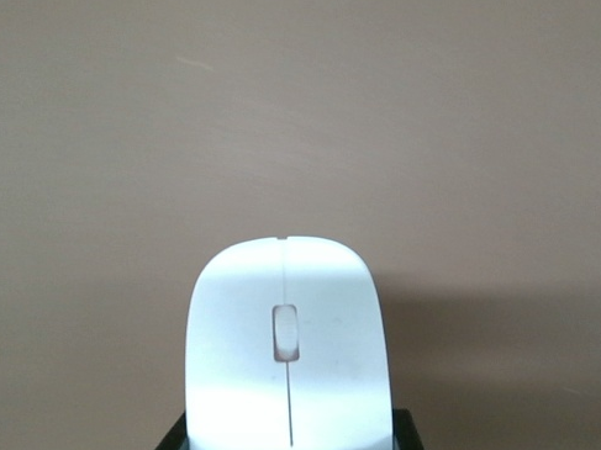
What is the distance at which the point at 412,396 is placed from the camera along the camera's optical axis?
0.862 feet

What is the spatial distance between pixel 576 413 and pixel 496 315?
0.07m

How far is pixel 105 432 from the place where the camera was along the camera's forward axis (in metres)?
0.28

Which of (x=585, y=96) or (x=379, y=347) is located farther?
(x=585, y=96)

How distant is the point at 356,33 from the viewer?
26.4cm

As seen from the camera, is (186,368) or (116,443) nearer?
(186,368)

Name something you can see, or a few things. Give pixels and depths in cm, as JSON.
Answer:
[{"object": "mouse", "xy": [286, 376], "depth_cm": 13.2}]

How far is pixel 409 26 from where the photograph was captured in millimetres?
261

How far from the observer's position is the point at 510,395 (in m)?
0.26

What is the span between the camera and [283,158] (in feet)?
0.89

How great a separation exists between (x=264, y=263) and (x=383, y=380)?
0.158ft

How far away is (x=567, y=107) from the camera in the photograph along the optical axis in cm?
25.2

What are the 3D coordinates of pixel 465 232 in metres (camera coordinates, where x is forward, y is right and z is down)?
(0.259, 0.091, 0.004)

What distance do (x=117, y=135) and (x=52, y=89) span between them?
0.05 m

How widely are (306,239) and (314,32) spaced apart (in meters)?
0.16

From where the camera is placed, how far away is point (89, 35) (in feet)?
0.92

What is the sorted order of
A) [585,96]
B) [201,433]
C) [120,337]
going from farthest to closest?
1. [120,337]
2. [585,96]
3. [201,433]

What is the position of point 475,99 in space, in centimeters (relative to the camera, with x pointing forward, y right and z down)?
(25.7, 9.5, -6.8)
